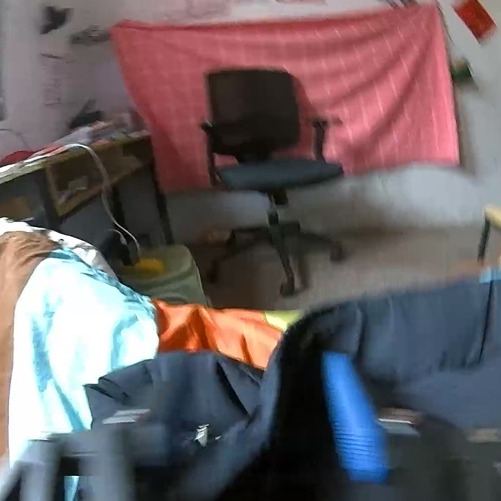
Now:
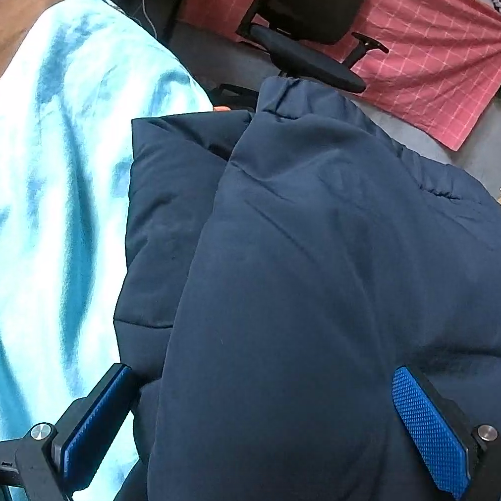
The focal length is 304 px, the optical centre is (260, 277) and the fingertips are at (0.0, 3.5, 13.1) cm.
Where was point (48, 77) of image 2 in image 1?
[40, 368]
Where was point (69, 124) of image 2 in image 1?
[65, 400]
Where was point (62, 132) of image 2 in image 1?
[63, 408]
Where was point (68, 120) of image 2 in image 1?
[64, 397]
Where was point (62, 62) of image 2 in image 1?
[44, 350]
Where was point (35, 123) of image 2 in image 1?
[44, 409]
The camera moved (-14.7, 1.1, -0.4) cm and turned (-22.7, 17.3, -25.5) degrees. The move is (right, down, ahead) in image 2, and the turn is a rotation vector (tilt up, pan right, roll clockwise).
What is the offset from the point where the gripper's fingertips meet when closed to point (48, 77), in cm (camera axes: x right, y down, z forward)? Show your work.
Match in image 1: (40, 368)
Lens distortion: too large to triangulate
Estimated depth ≈ 14.3 cm
Right of the camera ≈ -15.3 cm
Down from the camera ≈ -14.5 cm
Offset = (right, down, depth) − fingertips = (-15.3, -14.5, 14.3) − (0.0, 3.5, 13.1) = (-15.3, -18.0, 1.2) cm
Would closing now pinch that exact spot? no
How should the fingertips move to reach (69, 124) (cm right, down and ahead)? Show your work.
Match in image 1: (65, 400)
Lens distortion: too large to triangulate
Estimated depth ≈ 14.8 cm
Right of the camera ≈ -12.2 cm
Down from the camera ≈ -9.8 cm
Offset = (right, down, depth) − fingertips = (-12.2, -9.8, 14.8) − (0.0, 3.5, 13.1) = (-12.2, -13.3, 1.7) cm
Would closing now pinch that exact spot? no
